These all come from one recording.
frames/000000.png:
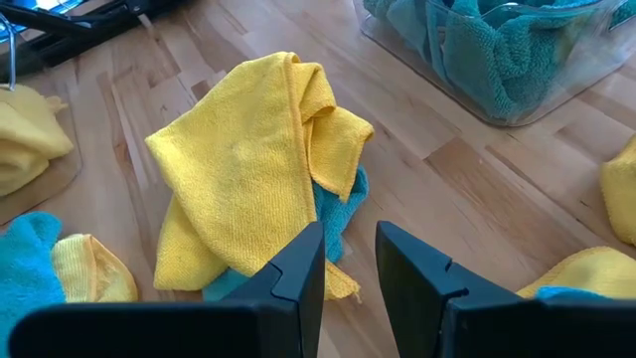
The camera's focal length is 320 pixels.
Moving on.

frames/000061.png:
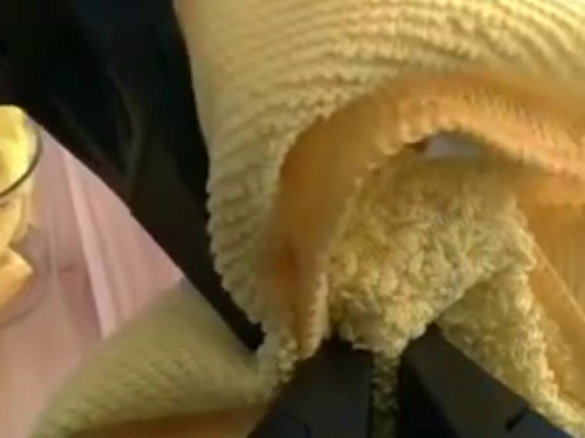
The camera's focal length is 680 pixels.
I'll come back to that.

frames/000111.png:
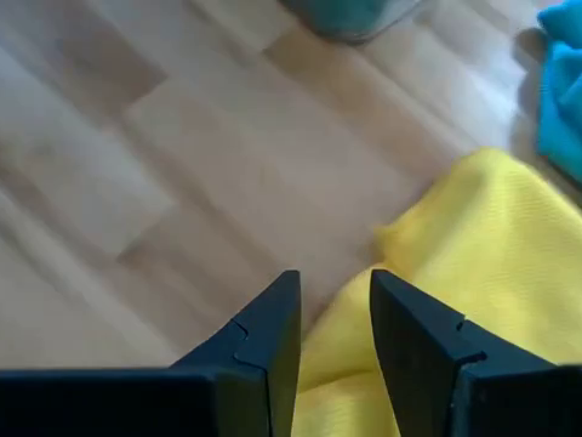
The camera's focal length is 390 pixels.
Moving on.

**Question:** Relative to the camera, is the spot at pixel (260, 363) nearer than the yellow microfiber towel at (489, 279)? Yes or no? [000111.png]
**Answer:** Yes.

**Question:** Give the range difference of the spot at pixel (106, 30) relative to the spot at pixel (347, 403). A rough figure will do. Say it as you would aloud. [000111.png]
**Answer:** Fifty-one millimetres.

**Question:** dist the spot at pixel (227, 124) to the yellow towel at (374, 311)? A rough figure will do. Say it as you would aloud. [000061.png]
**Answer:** Thirty-two millimetres.

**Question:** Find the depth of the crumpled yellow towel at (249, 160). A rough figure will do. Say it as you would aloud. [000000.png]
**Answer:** Two hundred thirty-six millimetres.

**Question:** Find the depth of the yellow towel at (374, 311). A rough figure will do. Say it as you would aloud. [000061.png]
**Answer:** Ninety-two millimetres.

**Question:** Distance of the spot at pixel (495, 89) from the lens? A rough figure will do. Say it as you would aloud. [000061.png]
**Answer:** Eighty-eight millimetres.

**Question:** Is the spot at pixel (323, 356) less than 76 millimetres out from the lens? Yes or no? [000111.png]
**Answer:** No.

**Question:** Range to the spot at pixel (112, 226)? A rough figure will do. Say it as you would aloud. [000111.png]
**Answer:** One hundred sixty-four millimetres.

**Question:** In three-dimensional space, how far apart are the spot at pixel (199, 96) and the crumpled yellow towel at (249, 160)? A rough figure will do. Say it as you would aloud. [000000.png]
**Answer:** One hundred seventy-nine millimetres.

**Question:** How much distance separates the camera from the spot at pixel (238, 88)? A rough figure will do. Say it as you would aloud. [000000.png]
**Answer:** Two hundred seventy-three millimetres.

